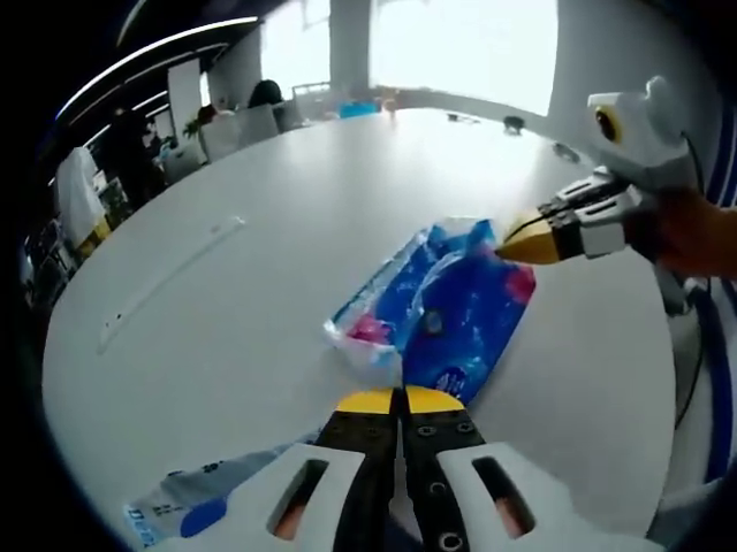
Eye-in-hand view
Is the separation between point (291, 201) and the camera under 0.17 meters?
no
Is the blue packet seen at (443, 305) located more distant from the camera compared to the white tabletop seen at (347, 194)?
no
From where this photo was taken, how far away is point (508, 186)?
38.1 centimeters
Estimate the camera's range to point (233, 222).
29.2 centimeters
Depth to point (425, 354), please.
13.5 centimeters
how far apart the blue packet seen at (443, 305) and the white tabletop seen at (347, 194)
25.0 centimeters
